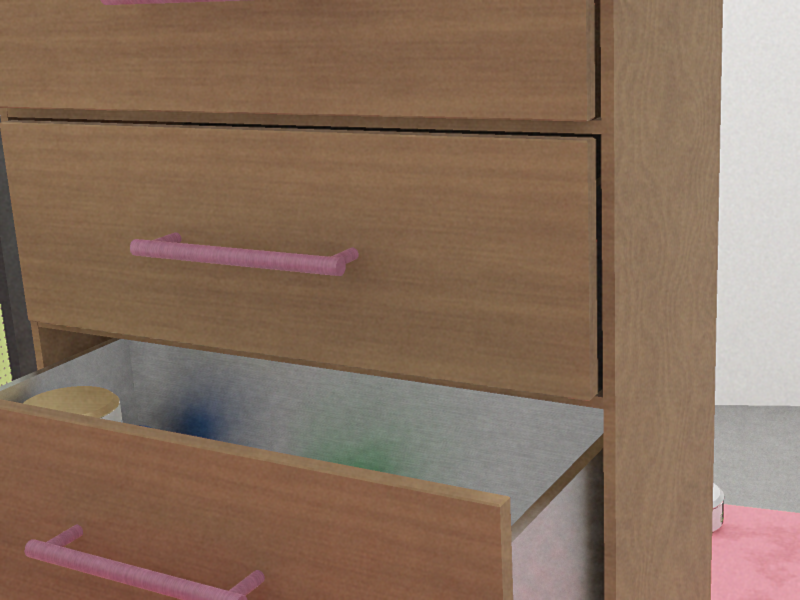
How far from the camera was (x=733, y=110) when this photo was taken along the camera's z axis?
3506mm

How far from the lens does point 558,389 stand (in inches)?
27.56

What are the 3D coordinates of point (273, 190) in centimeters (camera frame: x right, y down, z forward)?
(-8.0, -6.9, 76.4)

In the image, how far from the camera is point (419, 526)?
623 millimetres

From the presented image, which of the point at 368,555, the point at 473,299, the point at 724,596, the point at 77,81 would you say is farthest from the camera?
the point at 724,596

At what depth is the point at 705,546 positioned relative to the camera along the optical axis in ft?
2.980

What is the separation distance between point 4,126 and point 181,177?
0.162m

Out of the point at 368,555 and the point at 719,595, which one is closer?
the point at 368,555

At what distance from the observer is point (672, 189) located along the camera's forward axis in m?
0.753

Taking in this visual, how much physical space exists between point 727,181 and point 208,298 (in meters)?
2.982

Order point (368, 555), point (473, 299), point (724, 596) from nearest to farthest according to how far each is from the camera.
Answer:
point (368, 555) → point (473, 299) → point (724, 596)

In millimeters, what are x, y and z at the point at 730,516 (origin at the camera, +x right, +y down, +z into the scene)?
(343, 225, 1254)

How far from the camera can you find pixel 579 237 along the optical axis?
26.28 inches

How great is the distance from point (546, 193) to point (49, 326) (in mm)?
435

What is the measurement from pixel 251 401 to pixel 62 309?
0.161 m

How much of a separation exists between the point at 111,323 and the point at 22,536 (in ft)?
0.536

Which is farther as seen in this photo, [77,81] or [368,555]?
[77,81]

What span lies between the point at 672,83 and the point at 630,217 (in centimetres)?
10.1

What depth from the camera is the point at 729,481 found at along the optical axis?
3.241 metres

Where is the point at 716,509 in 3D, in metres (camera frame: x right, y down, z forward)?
(0.317, 0.210, 1.211)

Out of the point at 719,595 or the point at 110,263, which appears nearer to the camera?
the point at 110,263

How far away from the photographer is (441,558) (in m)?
0.622

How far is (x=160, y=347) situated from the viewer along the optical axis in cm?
97.9
